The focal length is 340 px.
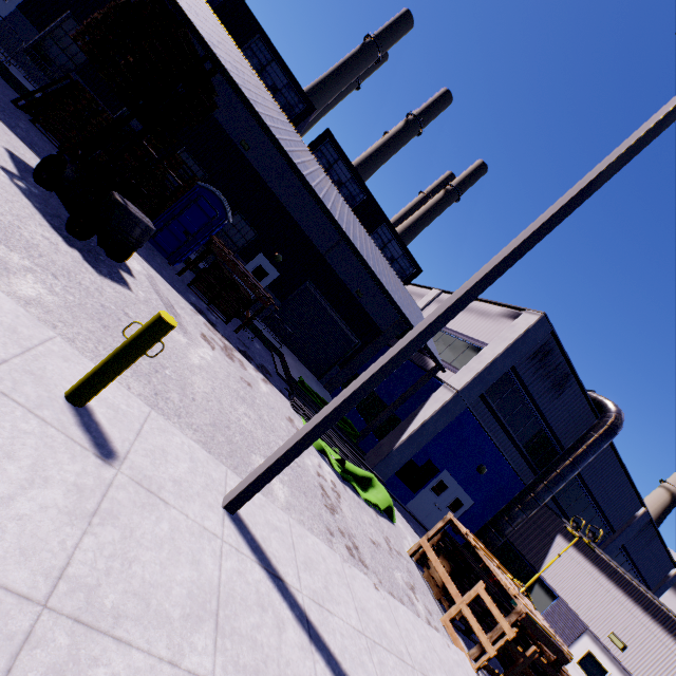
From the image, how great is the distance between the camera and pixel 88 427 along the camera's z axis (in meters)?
3.17

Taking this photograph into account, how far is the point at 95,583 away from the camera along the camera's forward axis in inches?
88.1

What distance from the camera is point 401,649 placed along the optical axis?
5.09m

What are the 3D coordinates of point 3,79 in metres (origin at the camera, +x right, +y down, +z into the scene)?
(-11.33, -8.75, 11.45)

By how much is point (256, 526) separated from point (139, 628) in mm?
2073

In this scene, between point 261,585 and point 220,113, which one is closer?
point 261,585

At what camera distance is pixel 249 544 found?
389 cm

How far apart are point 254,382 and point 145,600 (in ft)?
24.3

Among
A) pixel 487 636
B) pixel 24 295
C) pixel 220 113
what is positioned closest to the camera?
pixel 24 295

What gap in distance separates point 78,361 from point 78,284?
7.61 feet

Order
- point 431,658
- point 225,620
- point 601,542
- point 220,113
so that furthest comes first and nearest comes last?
point 601,542, point 220,113, point 431,658, point 225,620

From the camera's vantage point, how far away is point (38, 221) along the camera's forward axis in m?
5.82

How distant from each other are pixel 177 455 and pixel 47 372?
1582mm

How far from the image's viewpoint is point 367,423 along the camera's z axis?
56.2 feet

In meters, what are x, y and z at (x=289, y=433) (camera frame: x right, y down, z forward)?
(-1.28, 2.55, 9.03)

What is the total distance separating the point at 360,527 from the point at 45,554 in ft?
23.9

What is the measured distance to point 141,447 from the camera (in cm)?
357

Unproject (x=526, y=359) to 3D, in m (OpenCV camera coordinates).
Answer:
(8.42, 0.97, 15.09)

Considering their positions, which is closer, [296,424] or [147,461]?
[147,461]

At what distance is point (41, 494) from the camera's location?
237 cm

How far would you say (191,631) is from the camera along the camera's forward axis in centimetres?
255

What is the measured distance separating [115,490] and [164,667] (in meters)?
1.34

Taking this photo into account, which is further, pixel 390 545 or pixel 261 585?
pixel 390 545
